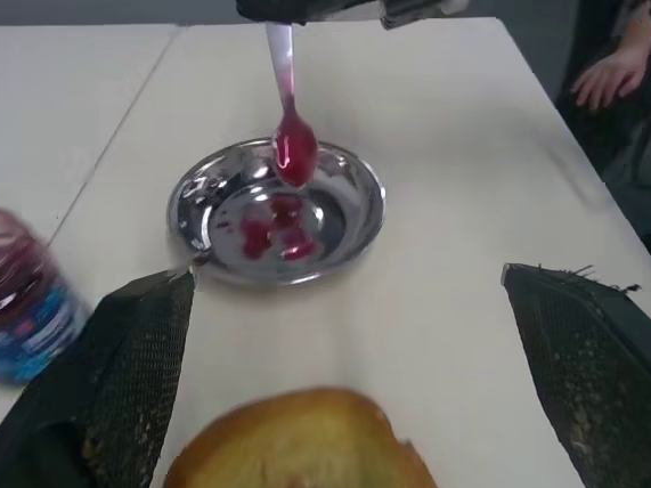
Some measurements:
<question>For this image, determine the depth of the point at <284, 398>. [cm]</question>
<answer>About 20.5 centimetres from the camera.</answer>
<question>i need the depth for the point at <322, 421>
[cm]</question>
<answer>The camera is 19.7 centimetres from the point at <322, 421>.</answer>
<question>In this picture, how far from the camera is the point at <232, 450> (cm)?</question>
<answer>Roughly 18.9 centimetres from the viewpoint.</answer>
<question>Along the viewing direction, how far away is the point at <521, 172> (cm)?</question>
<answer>Maybe 34.6 centimetres.</answer>
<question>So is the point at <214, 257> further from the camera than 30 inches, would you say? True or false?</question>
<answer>False</answer>
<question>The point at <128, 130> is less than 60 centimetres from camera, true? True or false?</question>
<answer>True</answer>
